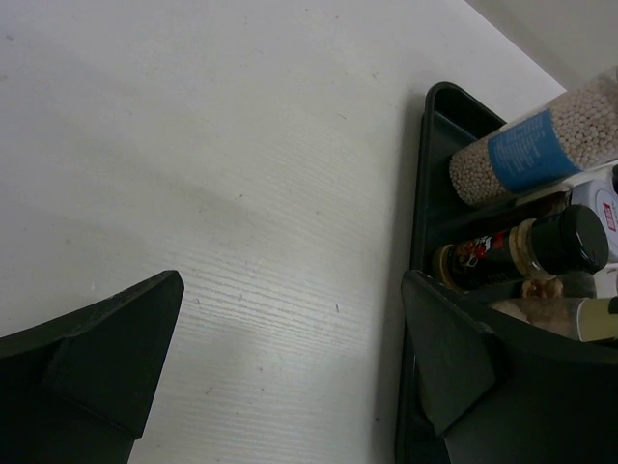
The breadth of the round black cap at pixel (570, 239) is about 4.1 centimeters.
Looking at the black tray at pixel (456, 120) and the round black cap at pixel (570, 239), the camera sits closer to the round black cap.
From the black tray at pixel (456, 120) to the round black cap at pixel (570, 239) it is 19.3 centimeters.
